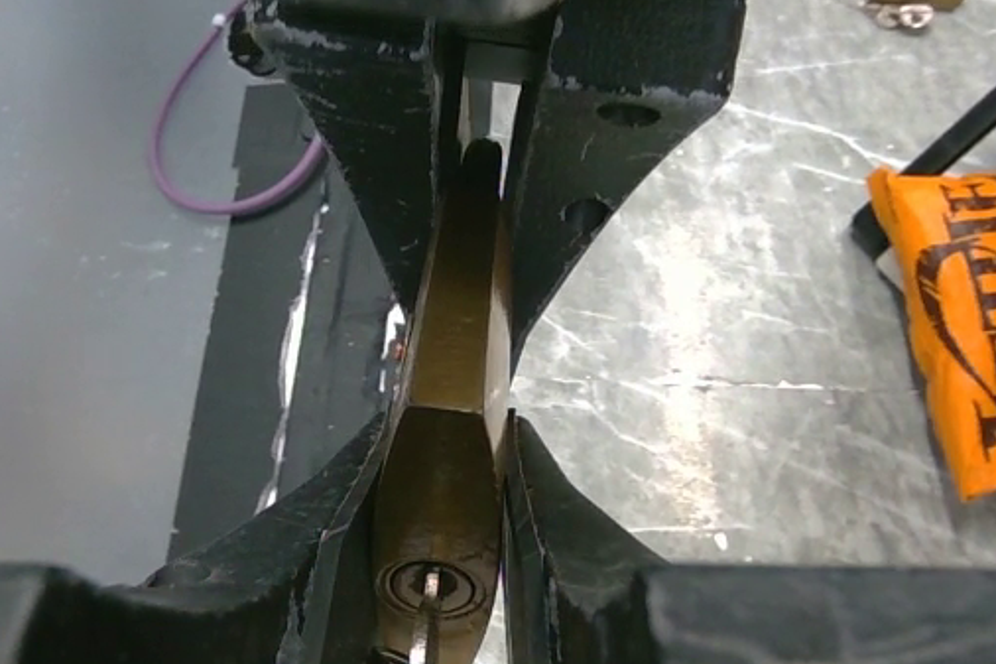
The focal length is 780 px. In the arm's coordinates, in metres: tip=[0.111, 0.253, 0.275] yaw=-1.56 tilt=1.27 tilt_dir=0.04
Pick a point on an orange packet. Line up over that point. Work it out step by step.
Orange packet: pixel (995, 324)
Spot straight below the gripper: (449, 434)
Gap right in the image: about 0.229 m
Gap up in the image: about 0.107 m
Image right, in the arm's axes = (cos(yaw), sin(yaw)) = (cos(-1.56), sin(-1.56)) = (0.011, -1.000)
Image up, in the arm's axes = (-sin(yaw), cos(yaw)) = (1.000, 0.011)
Move = gap right * image right + gap up * image up = 0.229 * (0.011, -1.000) + 0.107 * (1.000, 0.011) = (0.110, -0.228) m
New position = tip + move = (0.111, 0.253) + (0.110, -0.228) = (0.221, 0.025) m
Length of the move = sqrt(0.110^2 + (-0.228)^2) = 0.253 m
Lined up to begin with (within 0.02 m)? 0.253 >= 0.02, so no
